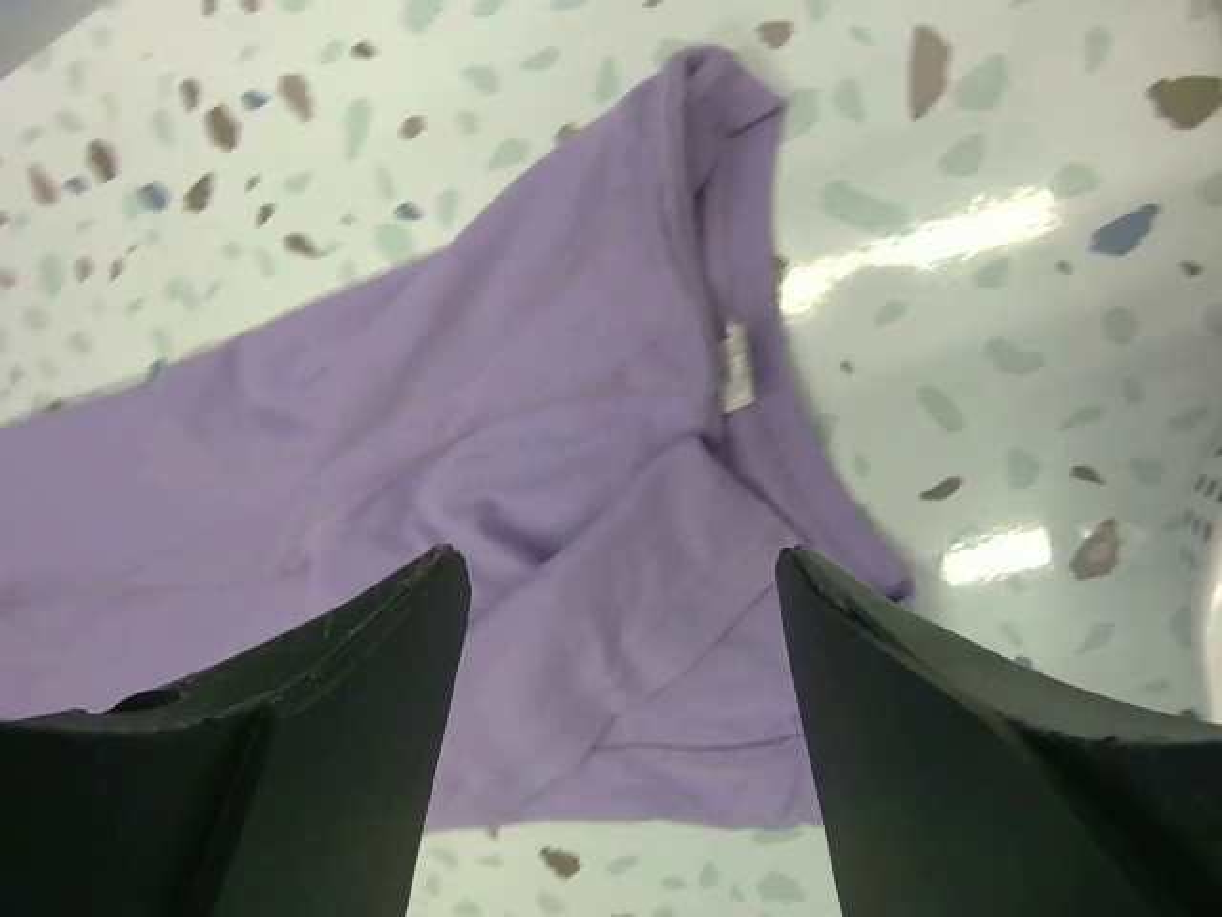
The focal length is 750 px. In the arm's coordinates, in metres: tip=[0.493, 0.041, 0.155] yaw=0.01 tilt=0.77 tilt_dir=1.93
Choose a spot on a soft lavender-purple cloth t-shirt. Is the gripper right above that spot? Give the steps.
Soft lavender-purple cloth t-shirt: at (503, 400)
Going straight down, the gripper lands at: (741, 461)
Error right in the picture ≈ -0.096 m
Error up in the picture ≈ 0.021 m
Picture right, in the arm's axes = (cos(yaw), sin(yaw)) = (cos(0.01), sin(0.01)) = (1.000, 0.010)
Picture up, in the arm's axes = (-sin(yaw), cos(yaw)) = (-0.010, 1.000)
Move = error right × picture right + error up × picture up = -0.096 × (1.000, 0.010) + 0.021 × (-0.010, 1.000) = (-0.096, 0.020) m
Goal = tip + move = (0.493, 0.041) + (-0.096, 0.020) = (0.397, 0.061) m
Distance to move = √((-0.096)² + 0.020²) = 0.098 m
Lined up (within 0.02 m)? 0.098 ≥ 0.02, so no
